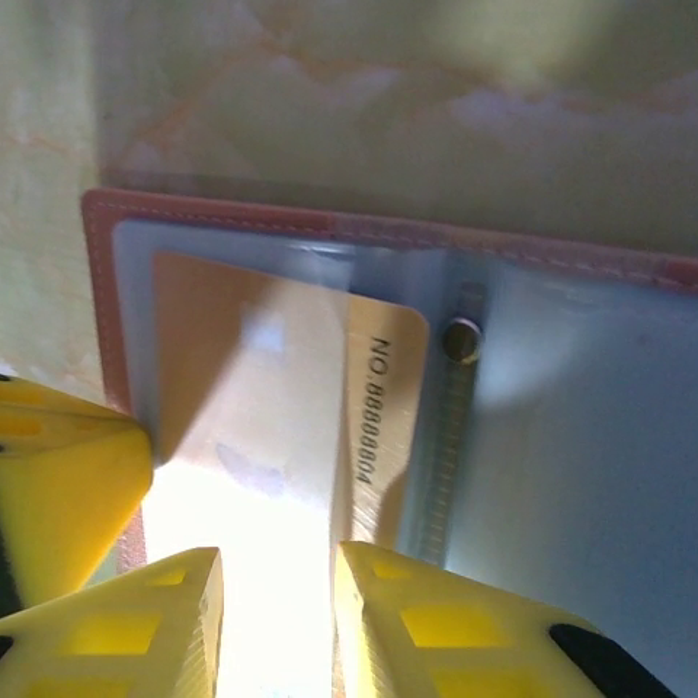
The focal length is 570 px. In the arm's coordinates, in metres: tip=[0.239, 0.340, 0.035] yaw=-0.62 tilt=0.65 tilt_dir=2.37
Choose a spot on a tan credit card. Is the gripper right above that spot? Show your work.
Tan credit card: pixel (266, 413)
Spot straight below the gripper: (331, 521)
Offset right in the picture ~ -0.013 m
Offset up in the picture ~ 0.019 m
Picture right, in the arm's axes = (cos(yaw), sin(yaw)) = (cos(-0.62), sin(-0.62)) = (0.814, -0.581)
Picture up, in the arm's axes = (-sin(yaw), cos(yaw)) = (0.581, 0.814)
Move = offset right * picture right + offset up * picture up = -0.013 * (0.814, -0.581) + 0.019 * (0.581, 0.814) = (0.000, 0.023) m
Goal = tip + move = (0.239, 0.340) + (0.000, 0.023) = (0.239, 0.363) m
Distance to move = sqrt(0.000**2 + 0.023**2) = 0.023 m
Lined up (within 0.02 m)? 0.023 >= 0.02, so no
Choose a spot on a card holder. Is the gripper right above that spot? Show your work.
Card holder: pixel (570, 473)
Spot straight below the gripper: (331, 521)
Offset right in the picture ~ 0.037 m
Offset up in the picture ~ 0.020 m
Picture right, in the arm's axes = (cos(yaw), sin(yaw)) = (cos(-0.62), sin(-0.62)) = (0.814, -0.581)
Picture up, in the arm's axes = (-sin(yaw), cos(yaw)) = (0.581, 0.814)
Move = offset right * picture right + offset up * picture up = 0.037 * (0.814, -0.581) + 0.020 * (0.581, 0.814) = (0.042, -0.005) m
Goal = tip + move = (0.239, 0.340) + (0.042, -0.005) = (0.281, 0.335) m
Distance to move = sqrt(0.042**2 + (-0.005)**2) = 0.042 m
Lined up (within 0.02 m)? 0.042 >= 0.02, so no
